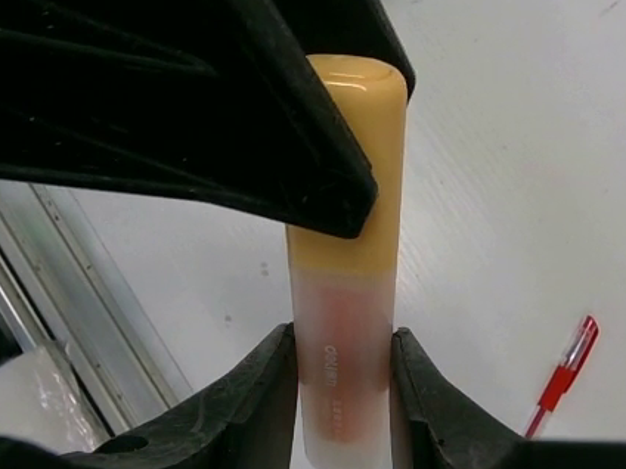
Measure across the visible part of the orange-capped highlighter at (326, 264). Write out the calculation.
Real size: about 2.2 cm
Edges: (289, 262), (394, 269)
Size in pixels = sqrt((394 - 289)^2 + (269 - 262)^2) = 105 px
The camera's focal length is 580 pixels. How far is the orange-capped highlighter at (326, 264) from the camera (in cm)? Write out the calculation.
Distance from the camera = focal length * real size / size in pixels = 580 * 2.2 / 105 = 12.2 cm
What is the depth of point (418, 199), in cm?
38.7
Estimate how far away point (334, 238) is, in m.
0.112
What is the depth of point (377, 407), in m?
0.149
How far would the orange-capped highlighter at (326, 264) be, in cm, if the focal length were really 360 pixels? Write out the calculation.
Distance from the camera = focal length * real size / size in pixels = 360 * 2.2 / 105 = 7.5 cm
